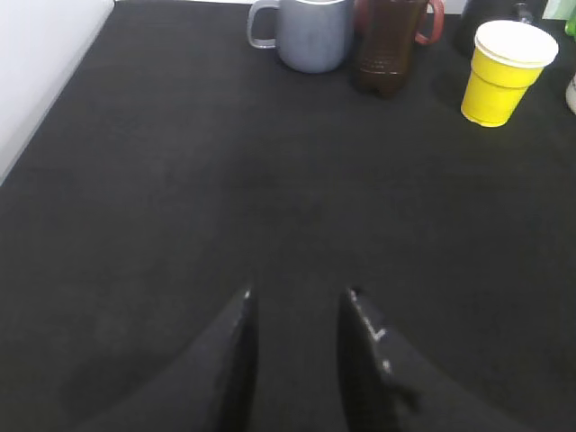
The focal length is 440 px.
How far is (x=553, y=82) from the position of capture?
1.677 feet

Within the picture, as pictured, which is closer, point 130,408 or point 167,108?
point 130,408

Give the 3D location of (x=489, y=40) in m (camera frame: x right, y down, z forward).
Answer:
(0.188, -0.151, 0.417)

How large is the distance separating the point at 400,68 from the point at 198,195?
0.782 ft

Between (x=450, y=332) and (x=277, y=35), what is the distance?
34.5cm

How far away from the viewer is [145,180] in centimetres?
39.0

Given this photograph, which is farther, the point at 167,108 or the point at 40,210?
the point at 167,108

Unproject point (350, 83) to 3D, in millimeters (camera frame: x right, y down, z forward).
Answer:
(70, -132, 495)

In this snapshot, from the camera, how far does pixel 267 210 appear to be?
1.220 ft

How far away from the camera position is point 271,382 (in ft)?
0.92

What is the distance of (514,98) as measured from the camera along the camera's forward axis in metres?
0.42

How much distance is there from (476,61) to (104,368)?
40.1cm

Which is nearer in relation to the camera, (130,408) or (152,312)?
(130,408)

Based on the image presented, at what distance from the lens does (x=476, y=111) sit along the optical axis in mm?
447

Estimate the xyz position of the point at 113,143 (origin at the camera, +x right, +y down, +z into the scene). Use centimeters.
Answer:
(-16.5, -5.4, 42.1)

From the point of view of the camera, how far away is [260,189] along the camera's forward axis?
38.7cm

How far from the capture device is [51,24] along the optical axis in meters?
0.48

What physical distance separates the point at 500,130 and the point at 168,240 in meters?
0.34

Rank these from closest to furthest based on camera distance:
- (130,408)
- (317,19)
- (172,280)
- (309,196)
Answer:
1. (130,408)
2. (172,280)
3. (309,196)
4. (317,19)

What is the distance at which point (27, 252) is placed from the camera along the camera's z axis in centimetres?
33.8

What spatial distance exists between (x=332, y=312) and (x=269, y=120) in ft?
0.71

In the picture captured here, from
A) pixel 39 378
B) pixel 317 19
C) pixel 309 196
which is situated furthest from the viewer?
pixel 317 19

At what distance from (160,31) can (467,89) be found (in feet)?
1.22
